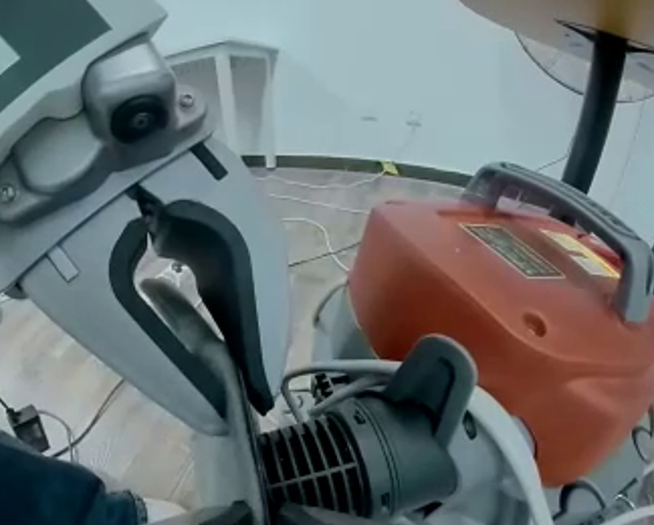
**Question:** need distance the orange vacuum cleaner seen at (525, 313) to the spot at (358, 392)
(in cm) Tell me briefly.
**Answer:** Just about 8.6 cm.

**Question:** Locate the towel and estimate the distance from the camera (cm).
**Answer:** This photo doesn't show any towel.

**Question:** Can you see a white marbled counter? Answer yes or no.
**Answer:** No.

